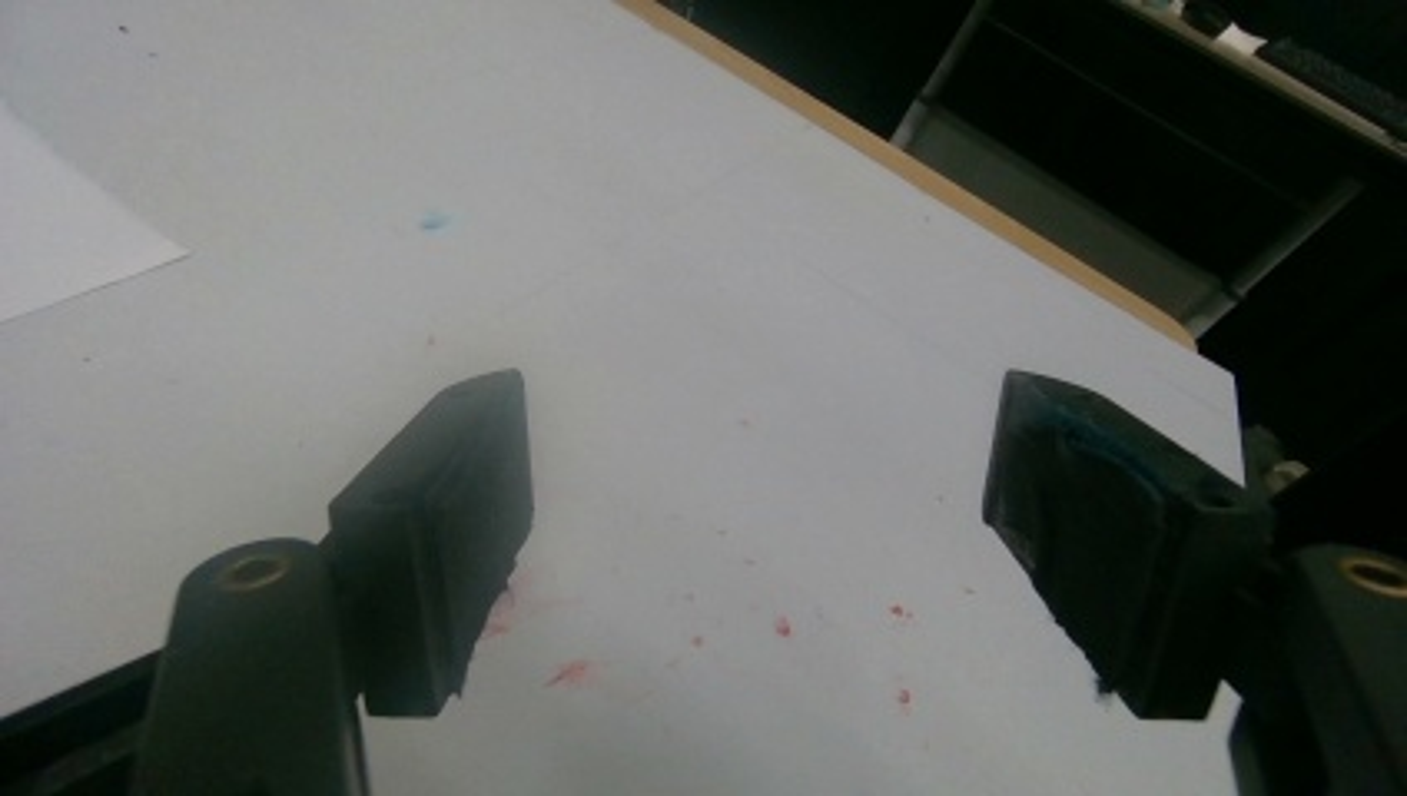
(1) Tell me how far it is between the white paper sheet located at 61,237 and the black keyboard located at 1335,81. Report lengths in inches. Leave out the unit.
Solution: 62.3
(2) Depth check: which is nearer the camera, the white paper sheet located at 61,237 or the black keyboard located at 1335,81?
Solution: white paper sheet
